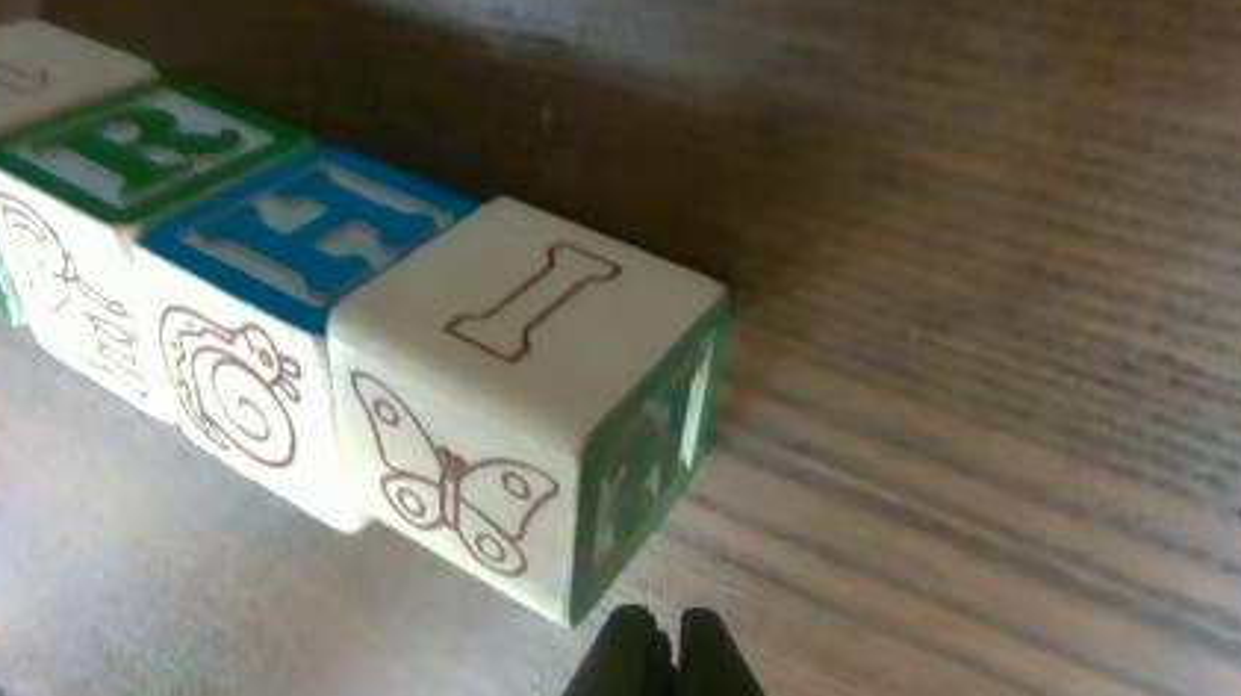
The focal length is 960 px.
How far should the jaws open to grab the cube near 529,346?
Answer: 4.2 centimetres
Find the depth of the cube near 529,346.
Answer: 9.1 centimetres
